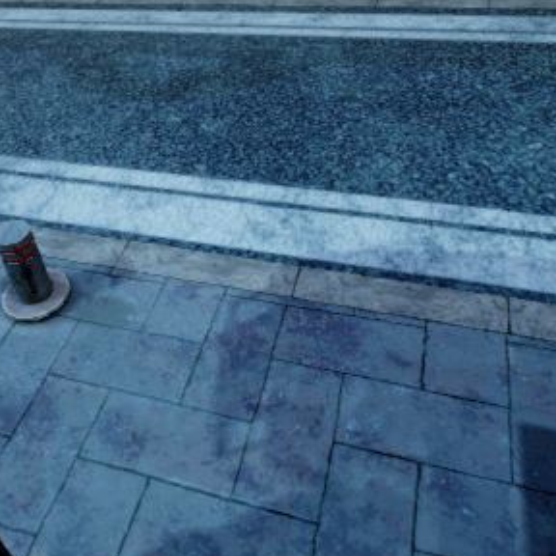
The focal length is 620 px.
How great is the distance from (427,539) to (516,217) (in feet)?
7.72

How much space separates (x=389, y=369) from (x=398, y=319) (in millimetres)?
371

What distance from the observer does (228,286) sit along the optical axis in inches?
161

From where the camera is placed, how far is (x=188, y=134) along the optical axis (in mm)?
5412

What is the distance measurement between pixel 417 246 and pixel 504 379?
107 centimetres

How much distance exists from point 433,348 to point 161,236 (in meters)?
2.01

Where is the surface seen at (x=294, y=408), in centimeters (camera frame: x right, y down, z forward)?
(6, 67, 349)

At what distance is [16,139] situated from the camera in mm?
5481

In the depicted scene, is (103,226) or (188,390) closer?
(188,390)

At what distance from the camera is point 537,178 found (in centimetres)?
478

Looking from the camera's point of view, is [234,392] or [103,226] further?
[103,226]

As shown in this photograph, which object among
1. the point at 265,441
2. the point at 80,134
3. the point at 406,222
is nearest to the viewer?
the point at 265,441

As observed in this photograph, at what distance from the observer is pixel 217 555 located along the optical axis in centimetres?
298

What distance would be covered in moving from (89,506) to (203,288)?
1.49 m

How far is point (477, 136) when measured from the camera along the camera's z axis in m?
5.19

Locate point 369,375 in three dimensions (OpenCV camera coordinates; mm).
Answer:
(474, 506, 3622)

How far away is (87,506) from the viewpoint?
3125 mm

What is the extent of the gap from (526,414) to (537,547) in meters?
0.65

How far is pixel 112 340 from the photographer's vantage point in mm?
3816

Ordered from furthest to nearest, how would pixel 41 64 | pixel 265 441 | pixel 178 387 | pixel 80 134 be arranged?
pixel 41 64 > pixel 80 134 > pixel 178 387 > pixel 265 441

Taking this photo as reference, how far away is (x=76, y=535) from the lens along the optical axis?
9.95 feet

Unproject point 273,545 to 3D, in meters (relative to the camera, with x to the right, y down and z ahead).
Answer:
(-0.05, 1.17, 3.01)

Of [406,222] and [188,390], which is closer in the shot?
[188,390]
